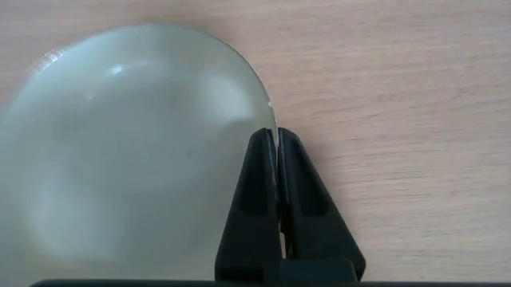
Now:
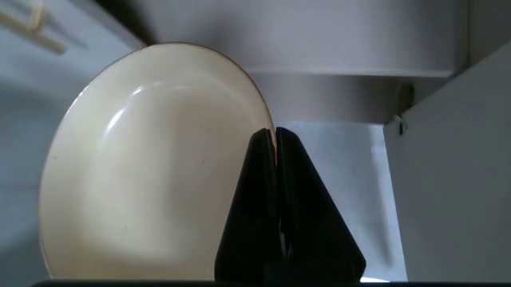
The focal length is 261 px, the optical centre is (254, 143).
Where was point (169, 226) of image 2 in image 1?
out of view
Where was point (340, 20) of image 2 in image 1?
hidden
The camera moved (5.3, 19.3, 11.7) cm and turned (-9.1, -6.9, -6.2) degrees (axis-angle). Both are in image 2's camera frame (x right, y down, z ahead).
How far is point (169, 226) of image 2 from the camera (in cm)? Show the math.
In image 1: out of view, so can't triangulate
Estimated depth ≈ 15.6 cm
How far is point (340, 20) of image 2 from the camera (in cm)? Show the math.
In image 1: hidden, so can't triangulate
Estimated depth ≈ 36.9 cm
